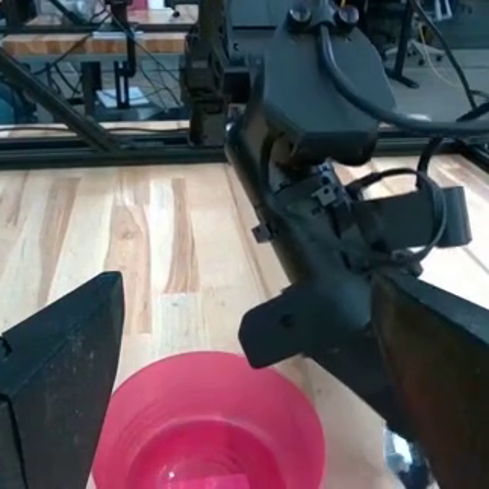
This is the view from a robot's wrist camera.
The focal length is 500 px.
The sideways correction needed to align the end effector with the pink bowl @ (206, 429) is 1.4 centimeters left.
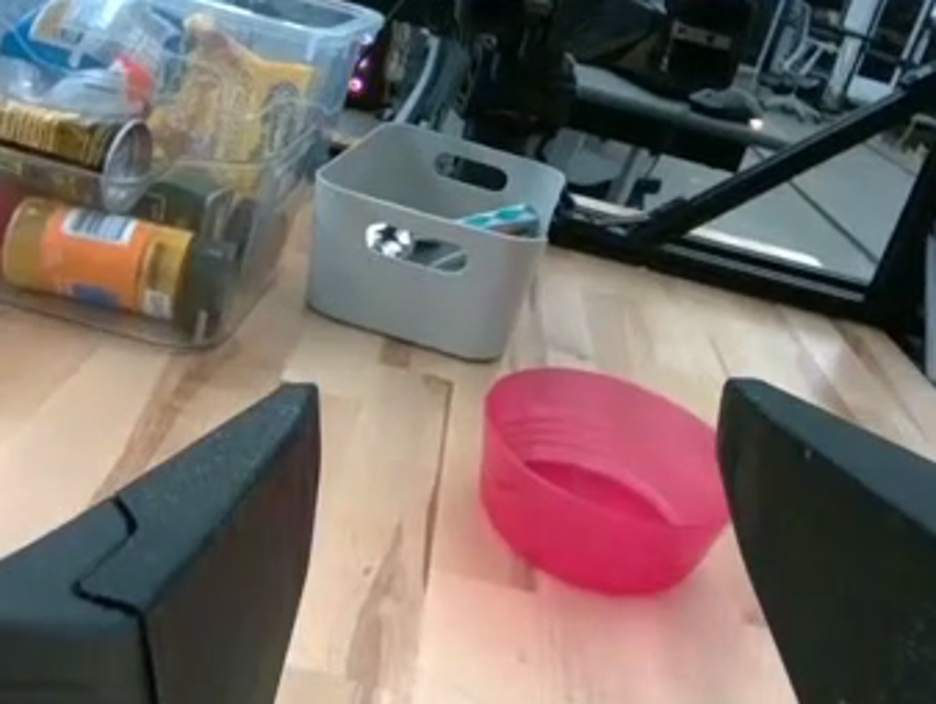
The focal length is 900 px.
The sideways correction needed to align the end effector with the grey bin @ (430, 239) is 1.9 centimeters left.
